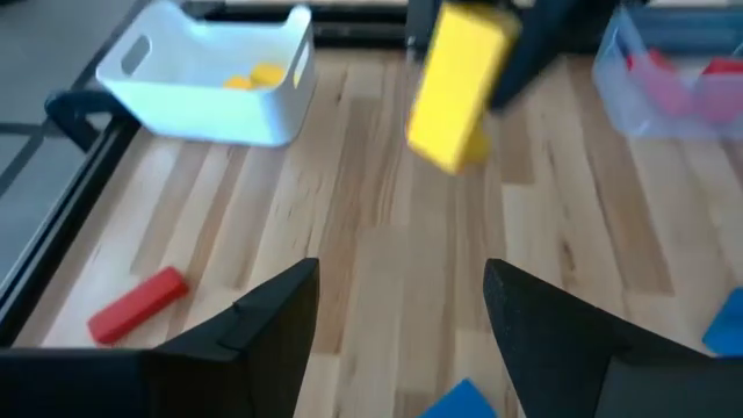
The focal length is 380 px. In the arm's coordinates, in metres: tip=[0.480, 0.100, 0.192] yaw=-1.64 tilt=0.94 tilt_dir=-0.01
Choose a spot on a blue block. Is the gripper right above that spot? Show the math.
Blue block: pixel (723, 337)
Going straight down, the gripper lands at: (410, 388)
Offset right in the picture ≈ 0.223 m
Offset up in the picture ≈ 0.027 m
Picture right, in the arm's axes = (cos(yaw), sin(yaw)) = (cos(-1.64), sin(-1.64)) = (-0.069, -0.998)
Picture up, in the arm's axes = (-sin(yaw), cos(yaw)) = (0.998, -0.069)
Move = offset right · picture right + offset up · picture up = 0.223 · (-0.069, -0.998) + 0.027 · (0.998, -0.069) = (0.012, -0.224) m
Target = tip + move = (0.480, 0.100) + (0.012, -0.224) = (0.492, -0.124) m
Length of the move = √(0.012² + (-0.224)²) = 0.224 m
Lined up (within 0.02 m)? 0.224 ≥ 0.02, so no
